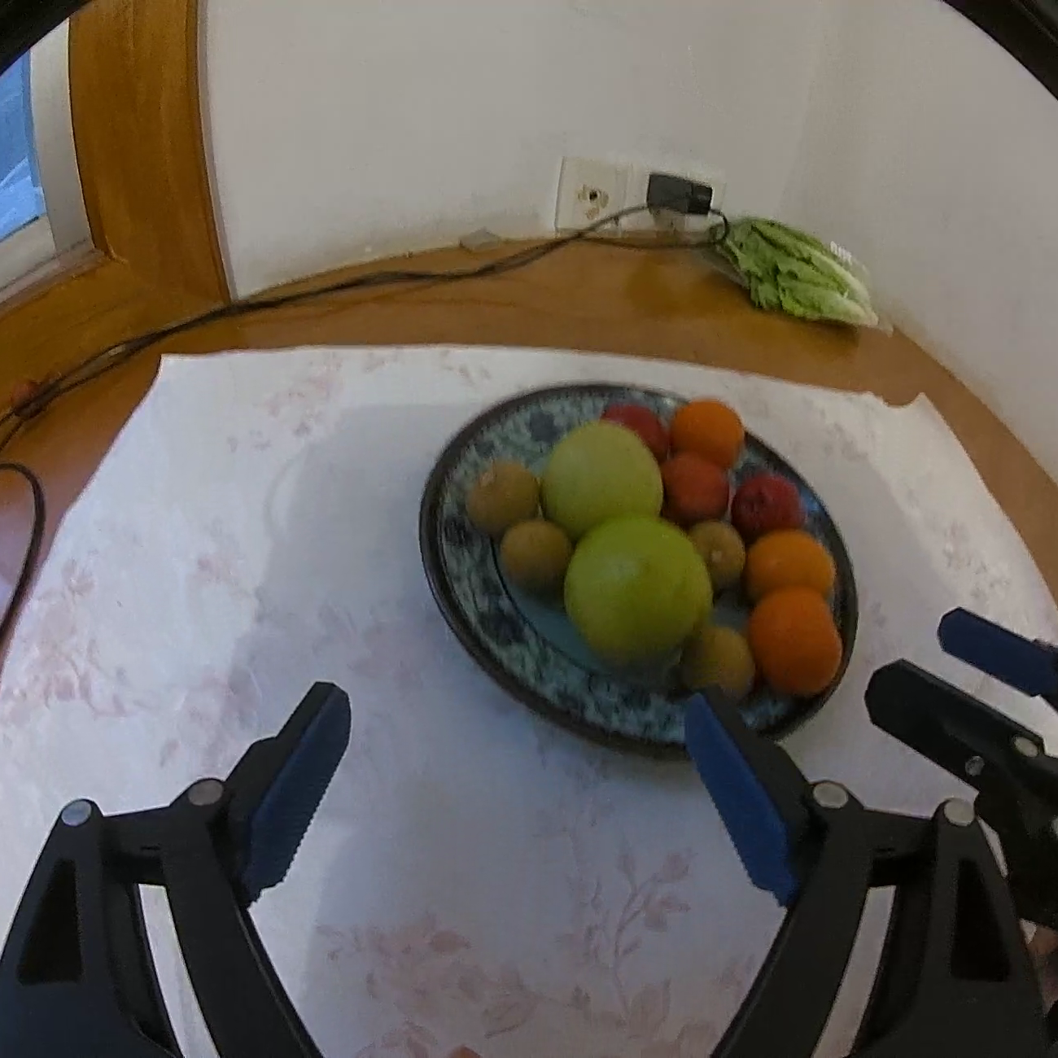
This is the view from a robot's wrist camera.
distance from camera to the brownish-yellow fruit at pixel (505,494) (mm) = 167
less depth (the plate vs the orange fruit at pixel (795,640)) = orange fruit
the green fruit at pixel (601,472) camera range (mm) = 157
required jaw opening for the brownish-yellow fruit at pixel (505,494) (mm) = 26
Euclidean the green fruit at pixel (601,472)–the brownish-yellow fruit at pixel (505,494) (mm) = 33
